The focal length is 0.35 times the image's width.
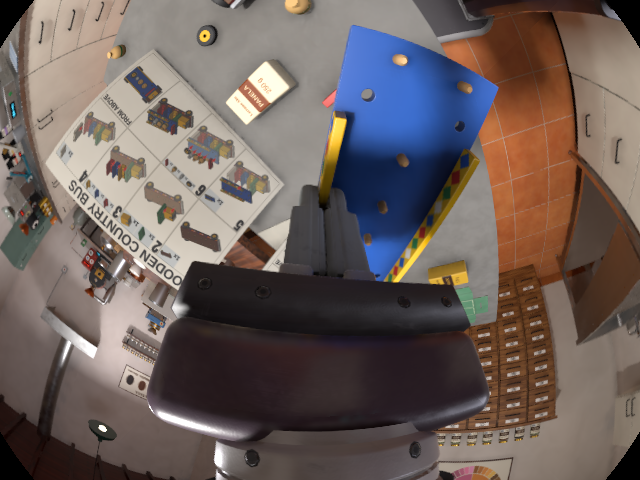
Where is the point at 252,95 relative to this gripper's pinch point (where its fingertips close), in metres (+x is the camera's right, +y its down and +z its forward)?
(-0.104, -0.199, 0.136)

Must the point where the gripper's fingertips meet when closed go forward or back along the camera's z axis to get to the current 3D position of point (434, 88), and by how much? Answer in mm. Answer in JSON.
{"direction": "back", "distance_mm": 61}

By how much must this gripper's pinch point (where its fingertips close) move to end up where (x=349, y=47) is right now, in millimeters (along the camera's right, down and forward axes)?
(14, -68, -73)

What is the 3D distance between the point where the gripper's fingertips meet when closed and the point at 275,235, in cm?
46.4

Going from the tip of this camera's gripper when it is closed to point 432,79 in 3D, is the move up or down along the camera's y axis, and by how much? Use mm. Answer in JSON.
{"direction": "up", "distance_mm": 60}

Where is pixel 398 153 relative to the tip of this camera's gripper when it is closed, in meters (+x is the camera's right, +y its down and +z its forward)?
(0.048, -0.028, -0.028)

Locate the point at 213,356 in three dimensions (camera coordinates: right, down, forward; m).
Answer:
(-0.024, 0.027, 0.043)

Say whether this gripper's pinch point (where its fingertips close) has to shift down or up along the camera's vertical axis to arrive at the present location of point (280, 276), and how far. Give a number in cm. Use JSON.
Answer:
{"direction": "down", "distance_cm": 3.5}

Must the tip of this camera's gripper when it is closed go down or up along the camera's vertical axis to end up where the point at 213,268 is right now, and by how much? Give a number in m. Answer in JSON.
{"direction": "down", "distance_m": 0.033}

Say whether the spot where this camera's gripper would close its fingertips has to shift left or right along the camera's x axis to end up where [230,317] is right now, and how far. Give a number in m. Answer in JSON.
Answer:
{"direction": "left", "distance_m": 0.023}

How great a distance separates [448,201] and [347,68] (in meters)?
0.104

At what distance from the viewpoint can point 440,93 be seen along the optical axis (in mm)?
92

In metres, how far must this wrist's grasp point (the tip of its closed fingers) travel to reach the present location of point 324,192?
0.022

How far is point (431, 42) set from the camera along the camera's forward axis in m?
0.194

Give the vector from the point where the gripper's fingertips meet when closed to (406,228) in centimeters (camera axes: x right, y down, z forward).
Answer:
(7.0, 1.5, 2.0)

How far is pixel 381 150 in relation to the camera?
0.402ft

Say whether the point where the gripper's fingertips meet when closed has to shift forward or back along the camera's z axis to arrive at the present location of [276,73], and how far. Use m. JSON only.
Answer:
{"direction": "forward", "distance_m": 0.104}

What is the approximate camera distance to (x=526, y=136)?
0.797 m

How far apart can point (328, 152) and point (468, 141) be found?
9.1 centimetres

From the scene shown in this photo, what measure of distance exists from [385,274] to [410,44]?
19.8 cm
